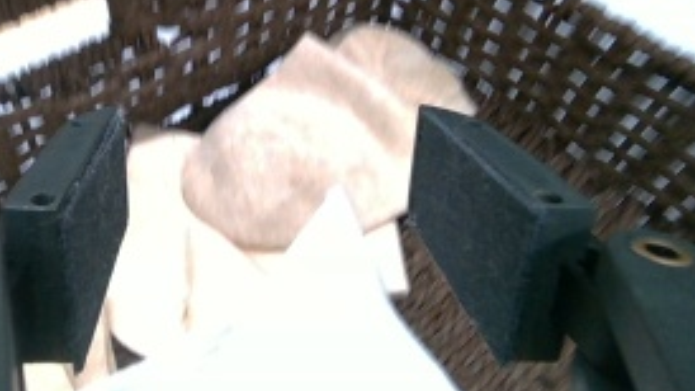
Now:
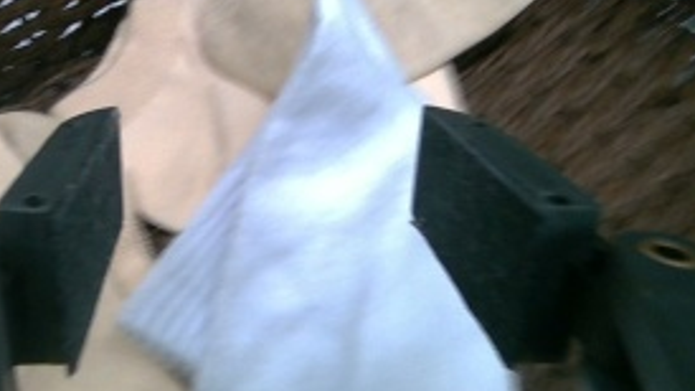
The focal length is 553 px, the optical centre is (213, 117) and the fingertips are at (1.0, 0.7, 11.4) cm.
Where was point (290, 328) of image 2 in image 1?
out of view
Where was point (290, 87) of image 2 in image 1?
[256, 235]
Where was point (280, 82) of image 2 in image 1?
[245, 231]
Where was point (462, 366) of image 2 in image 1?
out of view
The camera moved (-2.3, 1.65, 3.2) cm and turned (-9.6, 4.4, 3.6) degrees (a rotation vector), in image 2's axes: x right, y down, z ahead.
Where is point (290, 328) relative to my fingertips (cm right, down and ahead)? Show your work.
In image 1: out of view, so can't triangulate
Estimated depth: about 13.5 cm
Right of the camera = (x - centre x) * depth / focal length = (290 - 213) * 13.5 / 553 = 1.9 cm
Down from the camera = (y - centre y) * depth / focal length = (328 - 117) * 13.5 / 553 = 5.2 cm
Offset = (right, down, depth) - fingertips = (1.9, 5.2, 13.5) - (1.0, 0.7, 11.4) = (0.9, 4.5, 2.1) cm
Between the fingers? no
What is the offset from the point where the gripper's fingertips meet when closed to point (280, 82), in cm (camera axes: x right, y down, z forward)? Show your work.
In image 1: (245, 231)
Lens distortion: small
Without the rotation = (245, 231) rotated by (9.6, -4.4, -3.6) degrees = (206, 136)
Parallax in x = 206 - 280 = -74 px
Pixels from centre = 206 - 213 = -7 px
Depth = (focal length * move right - pixels from centre * move ahead) / parallax = (553 * (-2.3) - (-7) * 3.2) / (-74) = (-1271.9 - (-22.4)) / (-74) = -1249.5 / (-74) = 16.9 cm
Right of the camera = (x - centre x) * depth / focal length = (280 - 213) * 16.9 / 553 = 2.0 cm
Down from the camera = (y - centre y) * depth / focal length = (82 - 117) * 16.9 / 553 = -1.1 cm
Offset = (right, down, depth) - fingertips = (2.0, -1.1, 16.9) - (1.0, 0.7, 11.4) = (1.0, -1.8, 5.5) cm
Between the fingers? no
